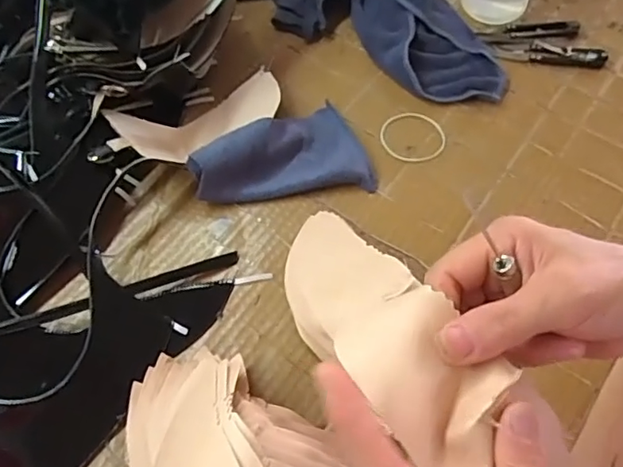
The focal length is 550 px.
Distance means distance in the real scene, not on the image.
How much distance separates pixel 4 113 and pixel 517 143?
424mm

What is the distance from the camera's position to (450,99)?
502mm

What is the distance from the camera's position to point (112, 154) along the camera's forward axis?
1.402 ft

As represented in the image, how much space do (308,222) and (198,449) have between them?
19.7cm

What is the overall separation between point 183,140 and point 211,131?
2.6 cm

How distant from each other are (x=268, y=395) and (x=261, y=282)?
3.35 inches

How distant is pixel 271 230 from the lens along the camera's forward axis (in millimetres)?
443

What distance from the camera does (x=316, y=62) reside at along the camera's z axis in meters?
0.534

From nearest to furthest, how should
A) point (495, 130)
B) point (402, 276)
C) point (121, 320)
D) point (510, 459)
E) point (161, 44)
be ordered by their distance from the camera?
1. point (510, 459)
2. point (402, 276)
3. point (121, 320)
4. point (161, 44)
5. point (495, 130)

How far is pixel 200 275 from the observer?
42.2 centimetres

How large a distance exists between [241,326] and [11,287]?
0.173m

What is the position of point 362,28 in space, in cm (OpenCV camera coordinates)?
(5.0, -20.0, 54.0)

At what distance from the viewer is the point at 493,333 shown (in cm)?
23.6

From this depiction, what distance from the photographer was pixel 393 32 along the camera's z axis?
526 mm

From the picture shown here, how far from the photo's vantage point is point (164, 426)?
1.153 feet

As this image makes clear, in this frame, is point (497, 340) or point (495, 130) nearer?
point (497, 340)

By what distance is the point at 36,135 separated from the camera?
0.422m

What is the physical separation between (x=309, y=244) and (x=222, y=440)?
17.2 cm

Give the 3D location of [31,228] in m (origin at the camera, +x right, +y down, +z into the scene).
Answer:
(-0.209, -0.004, 0.412)

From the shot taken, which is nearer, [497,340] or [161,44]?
[497,340]

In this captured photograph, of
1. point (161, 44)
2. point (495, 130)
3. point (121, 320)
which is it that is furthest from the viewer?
point (495, 130)

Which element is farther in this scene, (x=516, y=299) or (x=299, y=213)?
(x=299, y=213)

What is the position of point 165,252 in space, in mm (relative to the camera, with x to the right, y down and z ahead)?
(-116, 15, 439)
